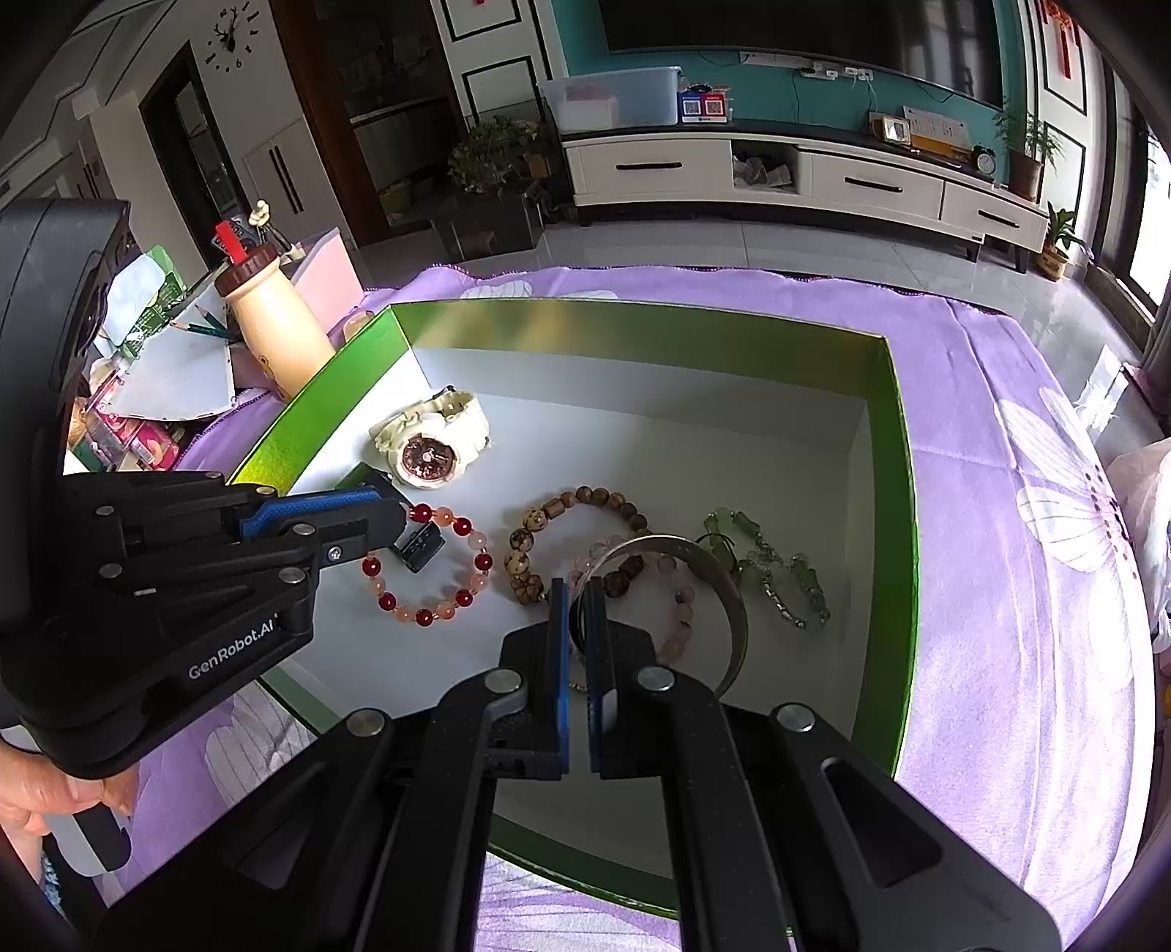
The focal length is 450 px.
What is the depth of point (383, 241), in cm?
217.0
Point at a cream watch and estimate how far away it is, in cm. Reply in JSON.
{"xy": [437, 438], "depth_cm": 21.6}
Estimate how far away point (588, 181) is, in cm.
141.6
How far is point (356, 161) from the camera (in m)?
1.895
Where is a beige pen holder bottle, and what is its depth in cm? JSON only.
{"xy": [282, 332], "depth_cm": 30.4}
